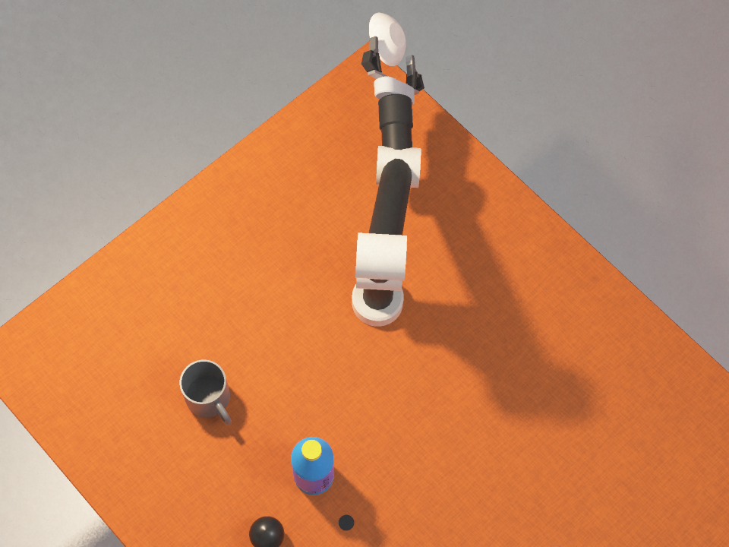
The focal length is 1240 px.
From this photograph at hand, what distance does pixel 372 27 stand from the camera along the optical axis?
2.18 m

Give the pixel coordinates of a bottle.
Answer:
(313, 466)

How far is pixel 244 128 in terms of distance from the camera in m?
3.35

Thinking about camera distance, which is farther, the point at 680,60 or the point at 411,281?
the point at 680,60

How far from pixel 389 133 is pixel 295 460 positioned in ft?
1.93

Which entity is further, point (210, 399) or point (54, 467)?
point (54, 467)

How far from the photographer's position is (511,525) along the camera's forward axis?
2030 millimetres

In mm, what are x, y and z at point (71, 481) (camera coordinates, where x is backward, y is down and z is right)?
(-2046, 343, -483)

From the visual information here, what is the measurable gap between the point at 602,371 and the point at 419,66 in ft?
4.99

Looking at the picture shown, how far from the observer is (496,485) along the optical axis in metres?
2.06

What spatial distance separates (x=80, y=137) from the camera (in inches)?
131.18

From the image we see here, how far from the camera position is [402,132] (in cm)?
213.6

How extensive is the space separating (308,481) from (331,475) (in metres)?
0.05

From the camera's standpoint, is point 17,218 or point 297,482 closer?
point 297,482

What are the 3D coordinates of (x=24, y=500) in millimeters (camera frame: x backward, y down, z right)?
(-2949, 539, -808)

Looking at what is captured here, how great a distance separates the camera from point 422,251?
2217 millimetres

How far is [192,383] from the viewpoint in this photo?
2.11 m

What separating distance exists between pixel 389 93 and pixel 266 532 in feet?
2.53

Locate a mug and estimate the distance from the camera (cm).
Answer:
(206, 390), 210.6 cm
